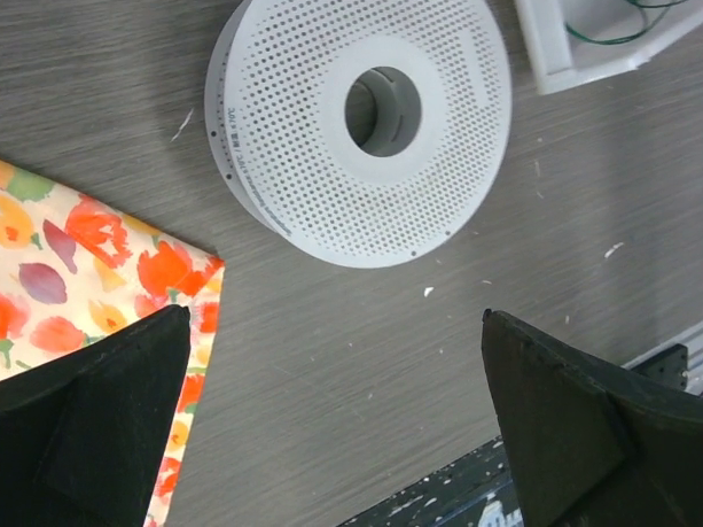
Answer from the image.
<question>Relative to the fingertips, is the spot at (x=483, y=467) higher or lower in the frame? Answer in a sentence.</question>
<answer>In the frame, the spot at (x=483, y=467) appears lower than the fingertips.</answer>
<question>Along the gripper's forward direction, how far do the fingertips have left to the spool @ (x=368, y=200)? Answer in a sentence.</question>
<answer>Counting only the direction the gripper points, the spool @ (x=368, y=200) is ahead of the jaw tips by 148 millimeters.</answer>
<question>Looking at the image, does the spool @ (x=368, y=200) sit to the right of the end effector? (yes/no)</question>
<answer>Yes.</answer>
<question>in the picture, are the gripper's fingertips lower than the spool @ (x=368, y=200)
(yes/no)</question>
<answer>Yes.</answer>
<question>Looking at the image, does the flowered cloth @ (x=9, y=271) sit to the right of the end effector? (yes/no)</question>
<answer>No.</answer>
